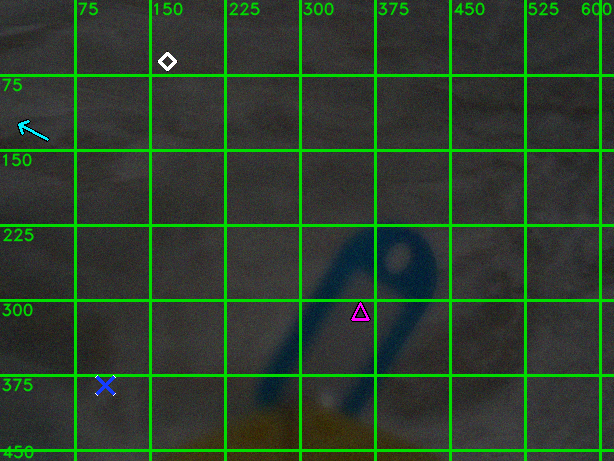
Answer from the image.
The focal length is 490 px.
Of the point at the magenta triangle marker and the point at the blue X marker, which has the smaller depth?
The point at the magenta triangle marker.
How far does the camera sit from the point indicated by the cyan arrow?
34 cm.
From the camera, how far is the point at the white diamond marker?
34 cm.
